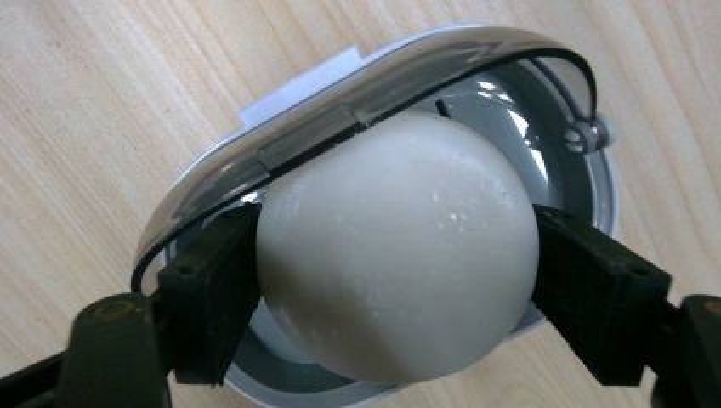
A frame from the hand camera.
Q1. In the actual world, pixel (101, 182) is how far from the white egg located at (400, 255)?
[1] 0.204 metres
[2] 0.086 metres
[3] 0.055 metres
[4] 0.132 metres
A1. 4

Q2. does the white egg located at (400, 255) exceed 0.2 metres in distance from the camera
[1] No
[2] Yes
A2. 1

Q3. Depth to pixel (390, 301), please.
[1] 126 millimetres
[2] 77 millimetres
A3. 2

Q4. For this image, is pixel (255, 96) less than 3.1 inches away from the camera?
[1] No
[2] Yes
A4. 1

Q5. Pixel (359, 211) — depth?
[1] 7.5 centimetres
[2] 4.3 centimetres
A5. 1

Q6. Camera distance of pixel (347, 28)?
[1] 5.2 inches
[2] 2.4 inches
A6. 1

